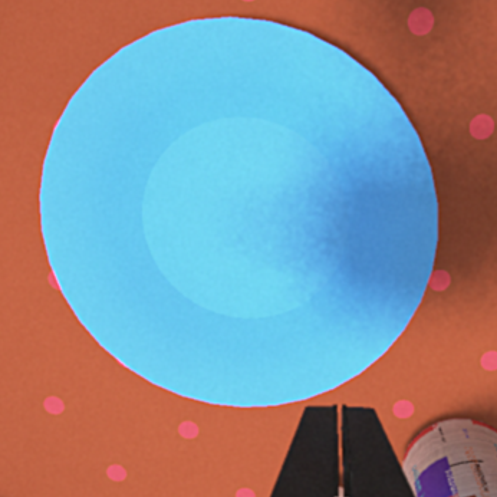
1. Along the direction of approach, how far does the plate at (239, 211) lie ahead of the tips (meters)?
0.105 meters
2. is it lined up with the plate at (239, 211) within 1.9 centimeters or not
No
